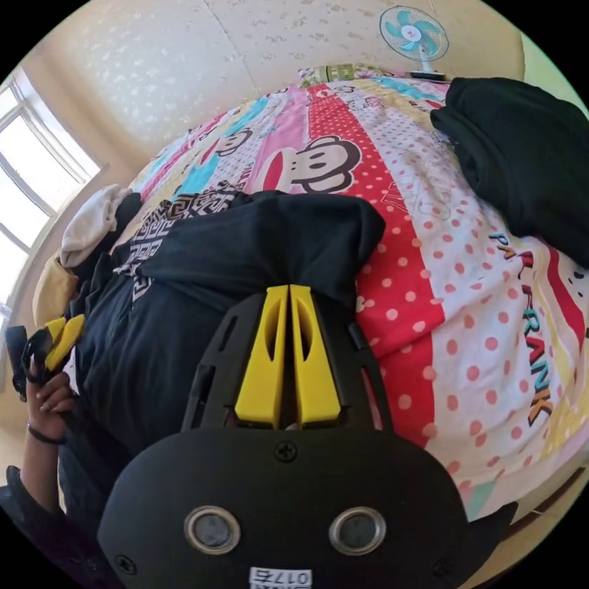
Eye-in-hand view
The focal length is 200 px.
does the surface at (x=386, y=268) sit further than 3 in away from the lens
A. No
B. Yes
B.

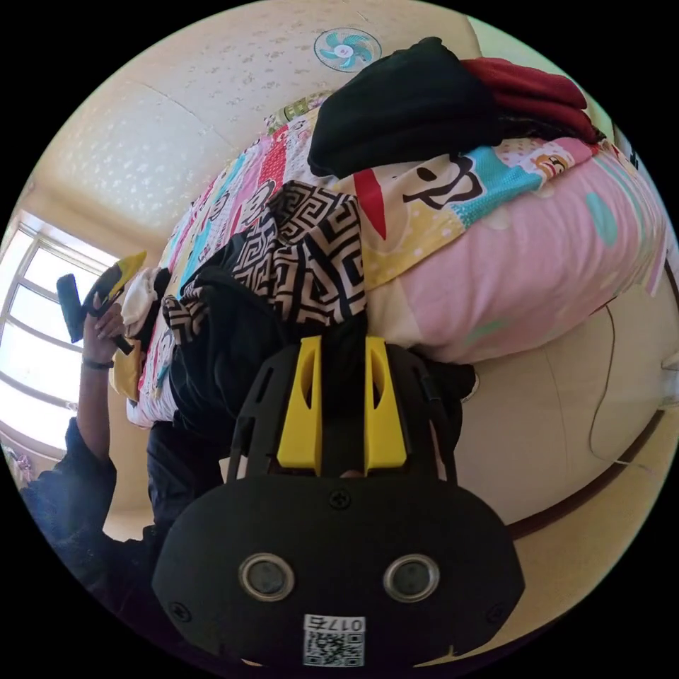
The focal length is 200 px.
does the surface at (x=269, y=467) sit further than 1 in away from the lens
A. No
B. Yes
B.

